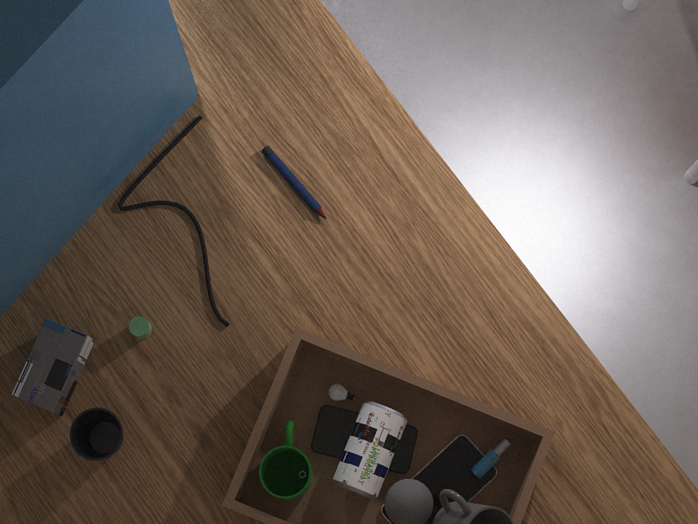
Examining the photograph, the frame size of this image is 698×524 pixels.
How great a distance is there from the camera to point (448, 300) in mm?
2016

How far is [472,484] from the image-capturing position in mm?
1955

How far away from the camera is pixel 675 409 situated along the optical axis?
271.8 centimetres

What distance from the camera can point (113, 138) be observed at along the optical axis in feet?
6.19

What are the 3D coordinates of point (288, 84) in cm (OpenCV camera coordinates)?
(-9.0, -26.2, 207.7)

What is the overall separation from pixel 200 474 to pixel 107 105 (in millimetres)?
537

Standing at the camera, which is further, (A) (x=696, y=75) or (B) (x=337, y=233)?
(A) (x=696, y=75)

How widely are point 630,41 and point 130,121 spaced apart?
1.32 meters

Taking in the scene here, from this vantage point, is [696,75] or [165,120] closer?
[165,120]

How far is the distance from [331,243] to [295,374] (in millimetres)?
196

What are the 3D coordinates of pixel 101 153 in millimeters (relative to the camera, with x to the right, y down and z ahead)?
(-332, -146, 1885)

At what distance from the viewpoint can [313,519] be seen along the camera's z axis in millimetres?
1953

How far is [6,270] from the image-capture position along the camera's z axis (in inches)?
74.56

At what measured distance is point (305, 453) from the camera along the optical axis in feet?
6.46

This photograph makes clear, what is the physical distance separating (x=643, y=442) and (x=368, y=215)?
504 millimetres

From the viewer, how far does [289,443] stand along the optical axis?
1.90m
